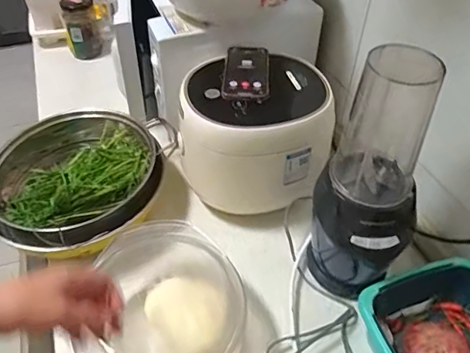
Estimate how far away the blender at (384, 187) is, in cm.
57.9
